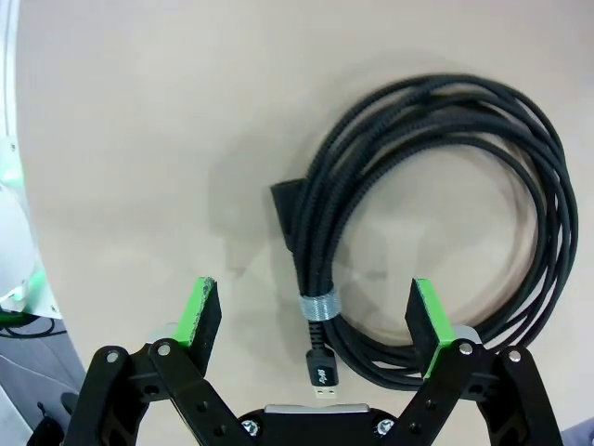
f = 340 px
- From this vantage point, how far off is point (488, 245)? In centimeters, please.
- I'd say 15.2 centimeters.
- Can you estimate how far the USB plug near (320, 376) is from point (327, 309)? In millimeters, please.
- roughly 43 millimeters
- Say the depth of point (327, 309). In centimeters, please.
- Estimated at 14.1 centimeters.
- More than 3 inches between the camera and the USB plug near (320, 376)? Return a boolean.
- true
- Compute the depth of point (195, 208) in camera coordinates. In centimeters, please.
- Depth: 15.3 centimeters.
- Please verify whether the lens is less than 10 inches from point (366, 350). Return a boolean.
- true
